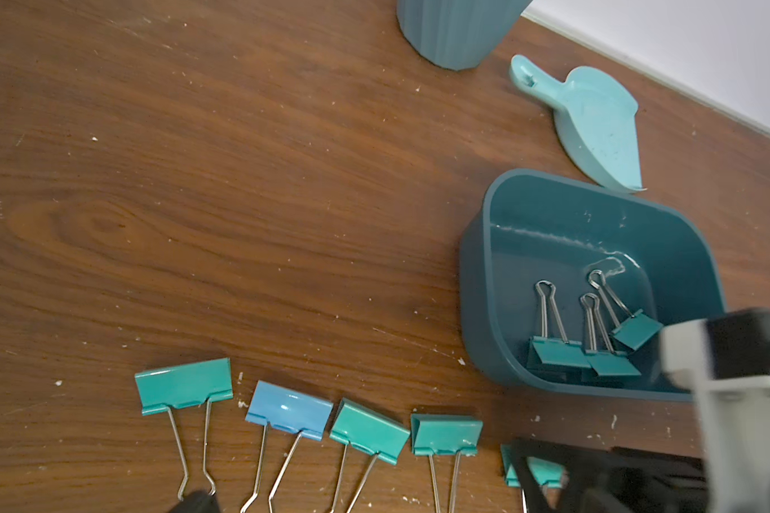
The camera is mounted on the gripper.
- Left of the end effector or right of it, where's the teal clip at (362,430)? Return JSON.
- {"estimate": "left"}
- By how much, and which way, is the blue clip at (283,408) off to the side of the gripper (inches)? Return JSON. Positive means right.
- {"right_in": -2.9}
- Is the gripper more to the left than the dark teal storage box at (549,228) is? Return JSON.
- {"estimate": true}
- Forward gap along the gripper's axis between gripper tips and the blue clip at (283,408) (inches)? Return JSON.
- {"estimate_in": 4.9}
